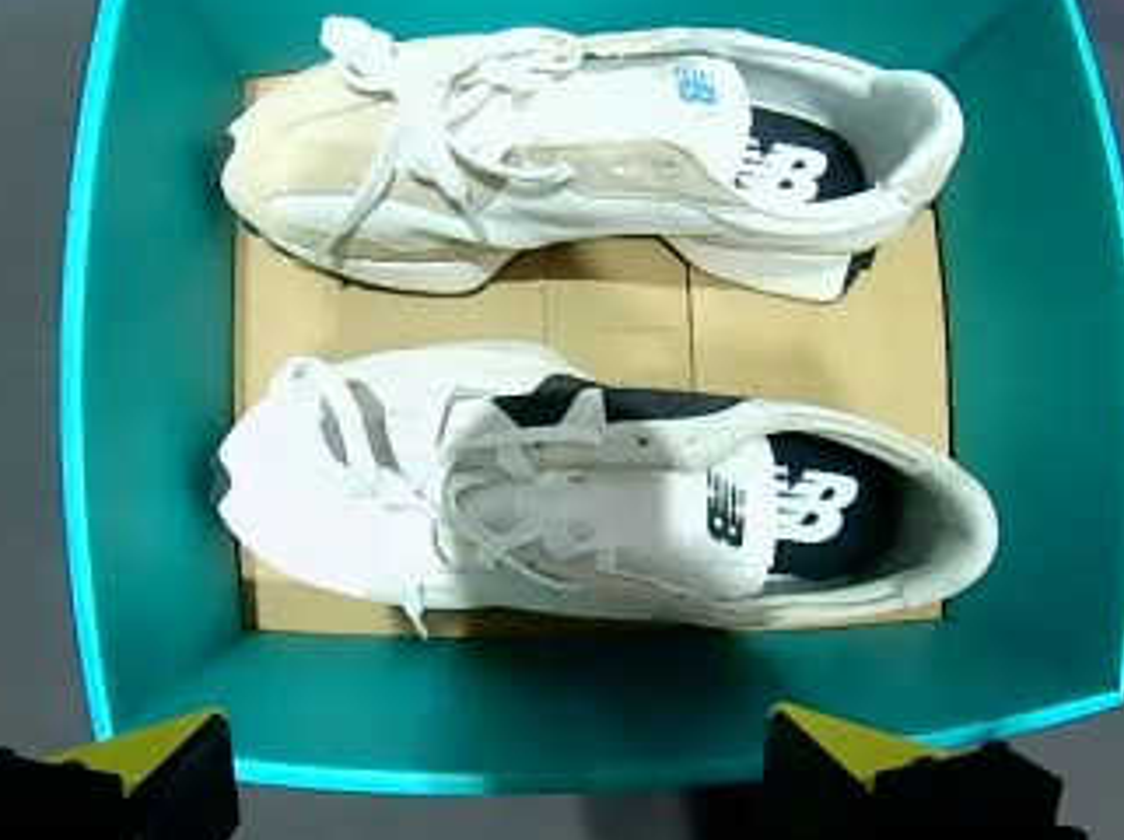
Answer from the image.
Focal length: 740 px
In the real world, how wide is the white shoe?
It measures about 0.081m.

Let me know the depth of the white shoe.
Its depth is about 0.234m.

